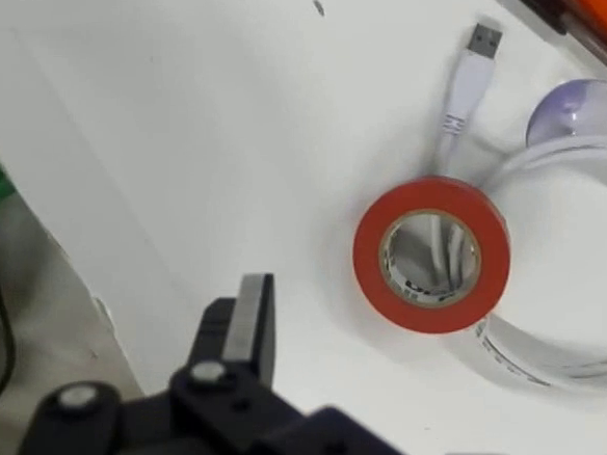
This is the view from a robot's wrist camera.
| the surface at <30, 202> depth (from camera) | 8.7 inches |
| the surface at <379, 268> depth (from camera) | 11.9 inches |
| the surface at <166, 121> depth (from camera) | 12.4 inches |
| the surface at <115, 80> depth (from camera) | 12.3 inches |
